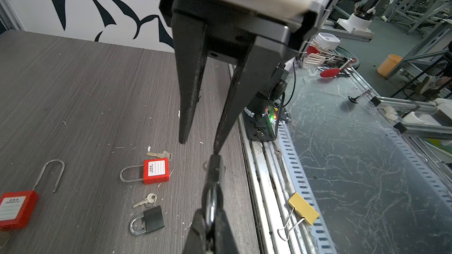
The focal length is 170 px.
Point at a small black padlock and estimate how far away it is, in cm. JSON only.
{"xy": [153, 214], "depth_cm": 28.7}
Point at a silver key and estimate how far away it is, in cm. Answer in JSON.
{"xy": [151, 198], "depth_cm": 31.1}
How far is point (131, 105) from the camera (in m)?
0.44
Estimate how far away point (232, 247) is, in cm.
6.6
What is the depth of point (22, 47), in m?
0.51
